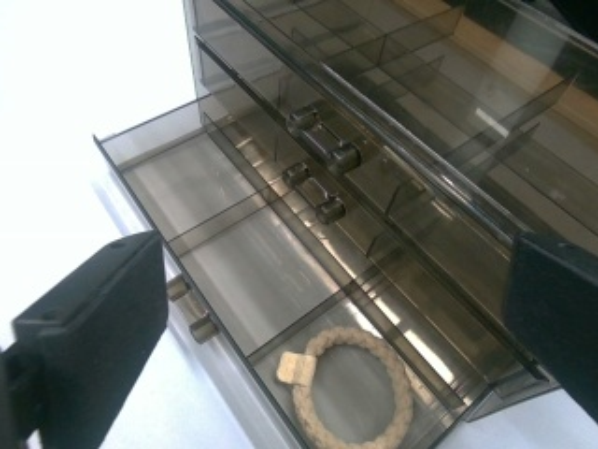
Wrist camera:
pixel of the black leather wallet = not visible
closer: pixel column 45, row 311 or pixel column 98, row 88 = pixel column 45, row 311
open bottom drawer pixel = column 202, row 234
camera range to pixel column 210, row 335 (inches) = 7
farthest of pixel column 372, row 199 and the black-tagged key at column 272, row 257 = not in this picture
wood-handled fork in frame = false
